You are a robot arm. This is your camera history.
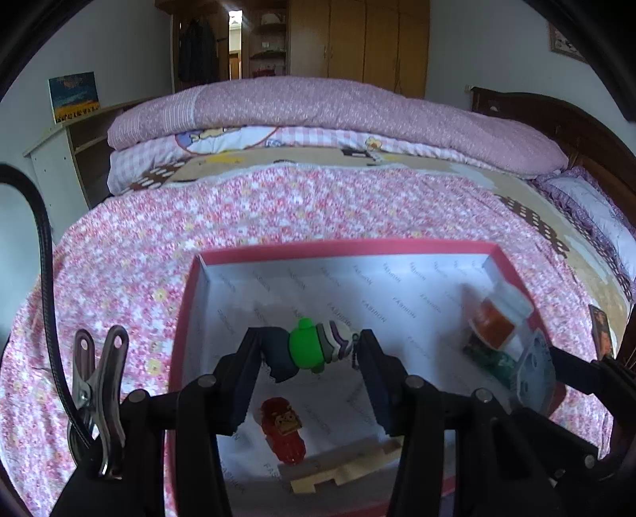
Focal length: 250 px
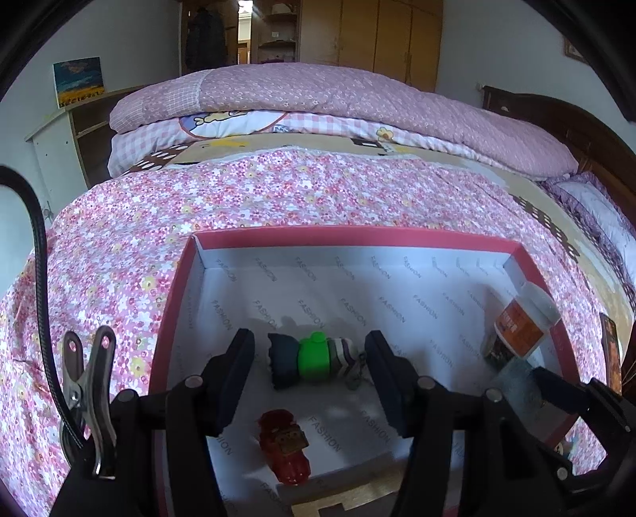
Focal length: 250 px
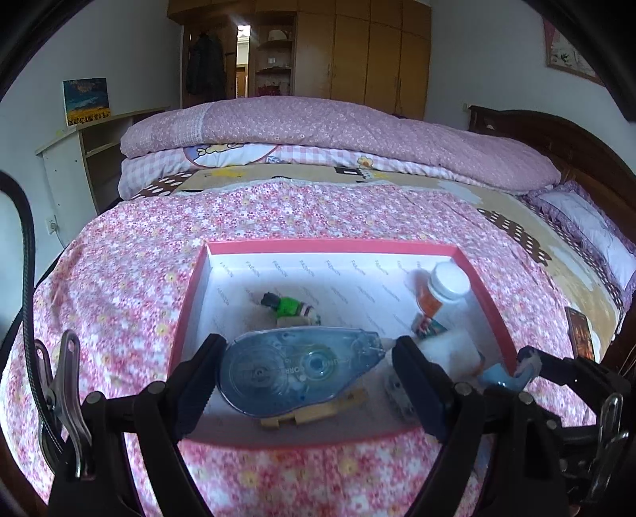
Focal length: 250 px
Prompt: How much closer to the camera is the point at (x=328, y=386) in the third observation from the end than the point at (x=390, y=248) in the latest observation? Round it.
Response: 11 cm

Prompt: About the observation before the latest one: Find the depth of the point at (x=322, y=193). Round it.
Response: 27 cm

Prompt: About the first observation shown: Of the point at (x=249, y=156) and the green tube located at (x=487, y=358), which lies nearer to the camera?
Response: the green tube located at (x=487, y=358)

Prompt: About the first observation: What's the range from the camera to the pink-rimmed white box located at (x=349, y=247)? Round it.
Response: 18 cm

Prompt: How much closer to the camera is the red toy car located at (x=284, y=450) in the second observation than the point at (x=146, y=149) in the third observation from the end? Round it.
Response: 41 cm

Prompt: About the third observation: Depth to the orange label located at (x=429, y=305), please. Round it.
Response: 21 cm

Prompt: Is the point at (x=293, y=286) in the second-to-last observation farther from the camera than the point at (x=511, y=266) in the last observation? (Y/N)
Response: N

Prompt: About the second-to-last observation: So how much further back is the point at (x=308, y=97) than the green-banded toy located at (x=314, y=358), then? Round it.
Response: 37 cm

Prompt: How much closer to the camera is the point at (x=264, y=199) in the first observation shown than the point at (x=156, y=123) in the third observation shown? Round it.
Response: 23 cm

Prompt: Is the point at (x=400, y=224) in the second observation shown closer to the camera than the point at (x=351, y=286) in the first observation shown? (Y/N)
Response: N

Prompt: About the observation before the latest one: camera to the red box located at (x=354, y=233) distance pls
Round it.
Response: 15 cm

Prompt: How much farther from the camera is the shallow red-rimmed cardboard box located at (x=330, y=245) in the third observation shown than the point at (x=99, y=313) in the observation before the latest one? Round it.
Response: 11 cm

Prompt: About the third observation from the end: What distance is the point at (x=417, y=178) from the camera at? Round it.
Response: 41 cm

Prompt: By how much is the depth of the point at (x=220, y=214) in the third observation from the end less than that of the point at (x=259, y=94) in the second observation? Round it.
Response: 17 cm

